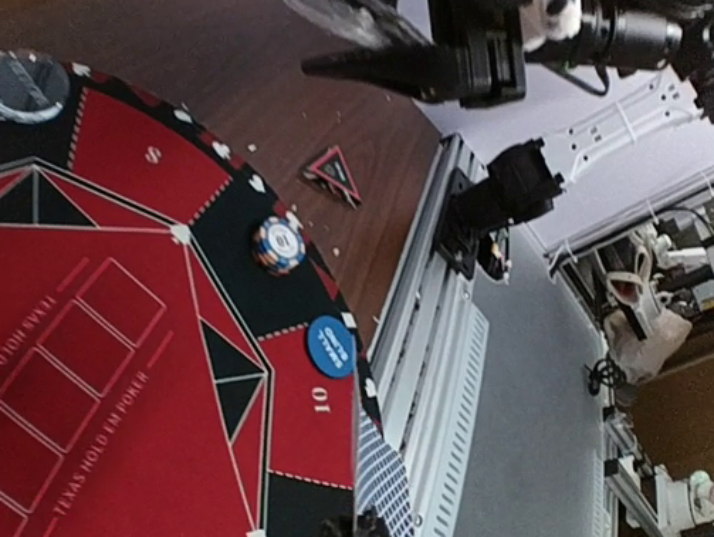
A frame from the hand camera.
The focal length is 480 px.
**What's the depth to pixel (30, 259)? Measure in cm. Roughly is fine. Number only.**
22

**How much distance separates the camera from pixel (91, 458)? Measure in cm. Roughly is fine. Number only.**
20

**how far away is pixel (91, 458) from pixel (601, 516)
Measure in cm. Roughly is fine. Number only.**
70

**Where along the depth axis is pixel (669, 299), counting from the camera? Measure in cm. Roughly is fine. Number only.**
118

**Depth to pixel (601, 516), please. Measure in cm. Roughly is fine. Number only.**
60

